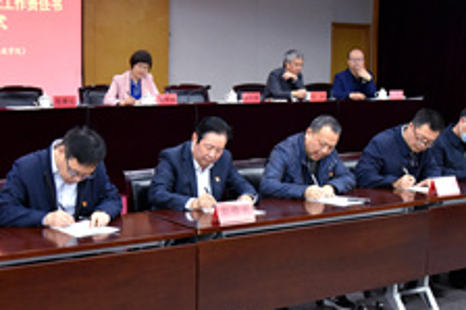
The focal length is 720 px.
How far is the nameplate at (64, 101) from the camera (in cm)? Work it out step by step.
Endpoints: (52, 101), (77, 101)
Actual span ≈ 21.4 cm
Span in pixels = 77 - 52 = 25 px
Depth = focal length × actual span / span in pixels = 720 × 21.4 / 25 = 616.3 cm
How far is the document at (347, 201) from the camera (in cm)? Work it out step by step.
Endpoints: (320, 201), (368, 201)
Actual span ≈ 25.6 cm
Span in pixels = 368 - 320 = 48 px
Depth = focal length × actual span / span in pixels = 720 × 25.6 / 48 = 384.0 cm
